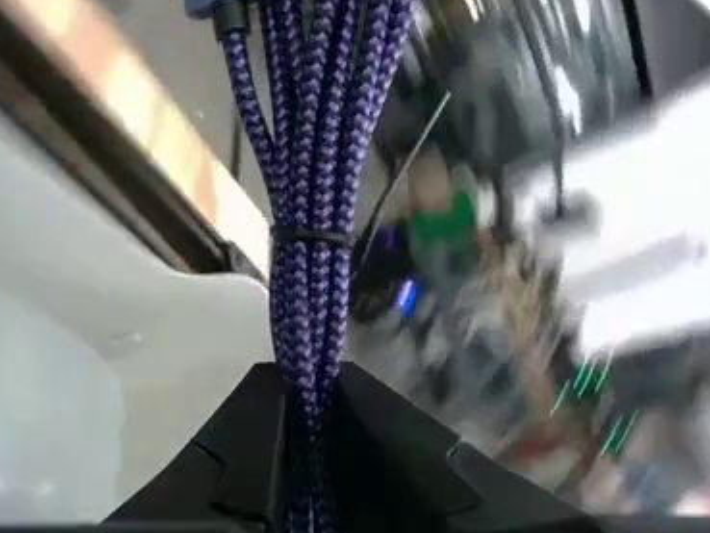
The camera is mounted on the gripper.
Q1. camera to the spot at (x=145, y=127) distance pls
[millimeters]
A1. 346 millimeters

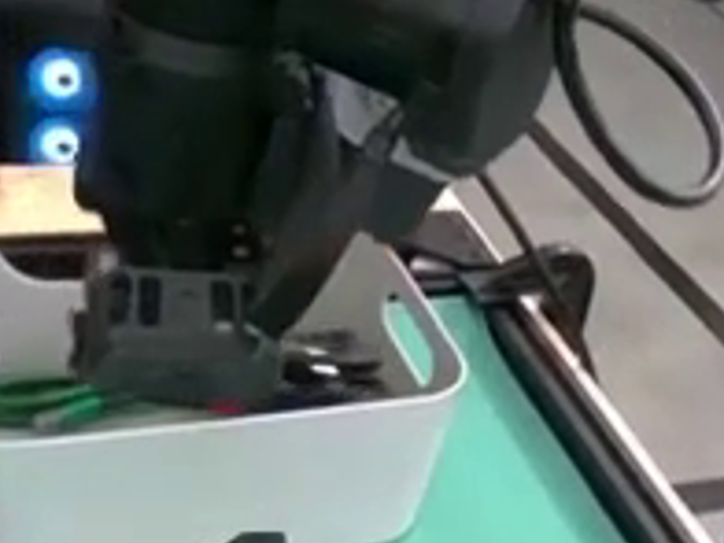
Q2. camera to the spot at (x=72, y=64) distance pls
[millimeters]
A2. 1980 millimeters

